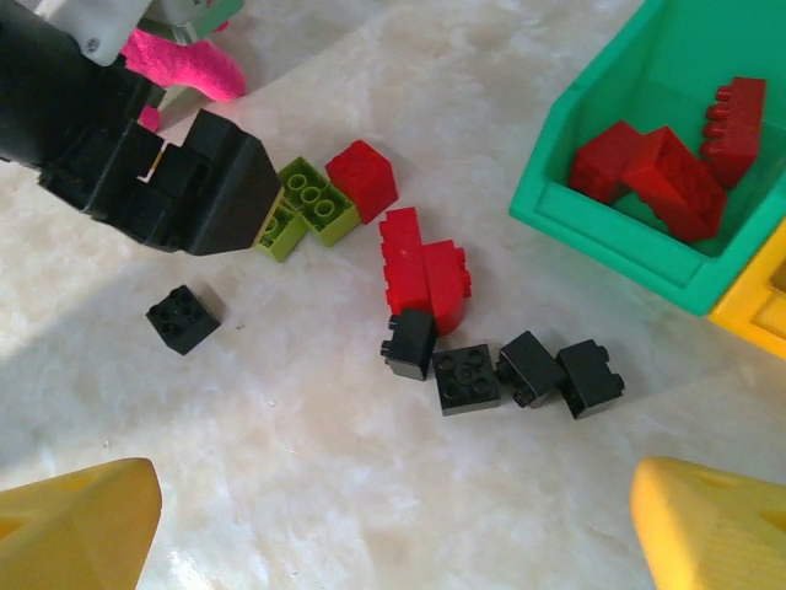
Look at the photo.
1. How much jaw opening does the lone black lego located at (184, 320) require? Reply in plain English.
The physical width of the lone black lego located at (184, 320) comes out to 1.2 inches.
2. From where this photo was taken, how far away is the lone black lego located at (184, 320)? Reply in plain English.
From where the picture was taken, the lone black lego located at (184, 320) is about 12.0 inches away.
